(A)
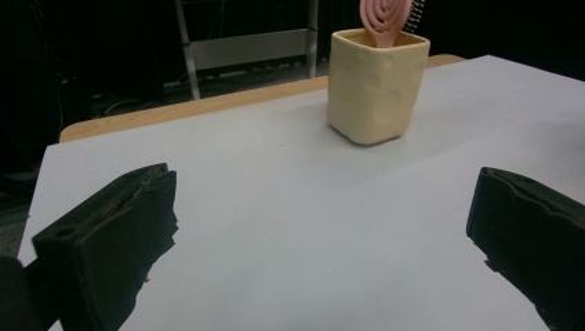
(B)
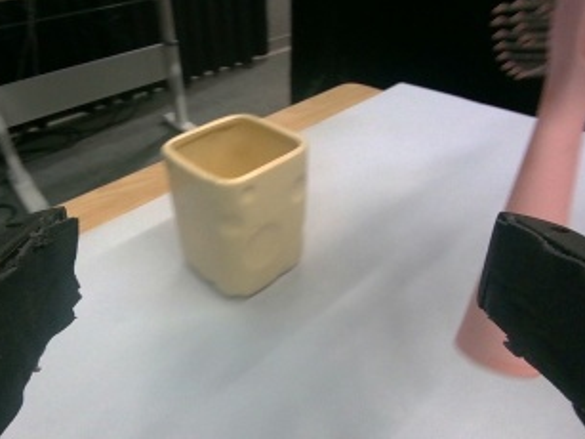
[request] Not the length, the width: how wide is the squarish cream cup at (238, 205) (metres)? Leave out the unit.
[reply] 0.099
